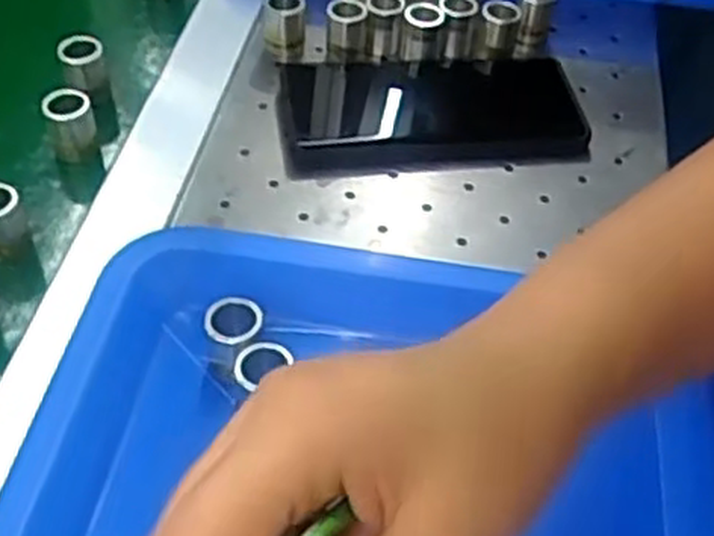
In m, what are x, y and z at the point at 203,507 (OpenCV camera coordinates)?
(-0.031, 0.048, 0.185)

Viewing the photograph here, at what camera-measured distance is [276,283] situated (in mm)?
388

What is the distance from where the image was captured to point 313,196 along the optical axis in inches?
18.07

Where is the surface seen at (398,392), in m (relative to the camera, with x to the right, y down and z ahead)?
(0.009, 0.027, 0.201)

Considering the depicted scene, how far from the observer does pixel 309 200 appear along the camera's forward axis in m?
0.457

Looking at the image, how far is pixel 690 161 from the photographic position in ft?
1.077

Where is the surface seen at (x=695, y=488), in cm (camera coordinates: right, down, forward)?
(12.3, 8.0, 32.9)

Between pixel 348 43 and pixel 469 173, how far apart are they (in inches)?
4.48

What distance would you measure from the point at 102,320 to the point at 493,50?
0.281 meters

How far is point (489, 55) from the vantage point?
1.741 feet

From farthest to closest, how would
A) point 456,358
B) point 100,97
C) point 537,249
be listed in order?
point 100,97, point 537,249, point 456,358

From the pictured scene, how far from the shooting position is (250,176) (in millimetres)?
468

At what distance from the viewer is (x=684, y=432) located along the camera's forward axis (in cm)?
33.1

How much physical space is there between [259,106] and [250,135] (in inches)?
0.99

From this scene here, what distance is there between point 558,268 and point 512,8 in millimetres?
296

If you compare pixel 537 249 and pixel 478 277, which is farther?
pixel 537 249

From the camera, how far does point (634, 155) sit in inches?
19.28

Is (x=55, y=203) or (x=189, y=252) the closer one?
(x=189, y=252)

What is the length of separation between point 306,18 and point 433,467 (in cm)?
38.8

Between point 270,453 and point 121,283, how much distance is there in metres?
0.210

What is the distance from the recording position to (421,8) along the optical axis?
0.519m

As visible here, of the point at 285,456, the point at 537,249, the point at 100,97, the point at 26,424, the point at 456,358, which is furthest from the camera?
the point at 100,97

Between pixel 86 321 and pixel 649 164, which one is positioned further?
pixel 649 164
